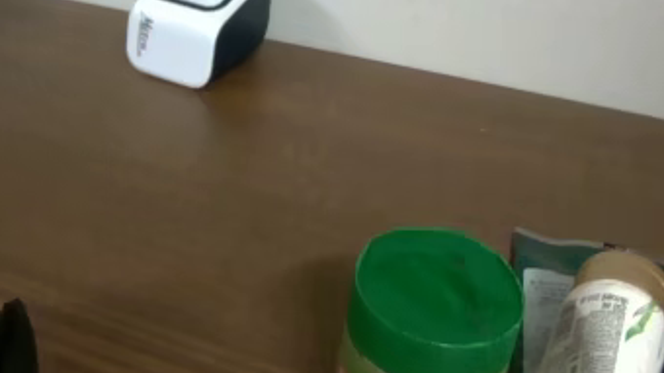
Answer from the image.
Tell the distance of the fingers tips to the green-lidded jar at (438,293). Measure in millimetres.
The green-lidded jar at (438,293) is 150 mm away.
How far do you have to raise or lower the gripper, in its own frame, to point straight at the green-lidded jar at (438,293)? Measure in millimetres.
Shift 86 mm down.
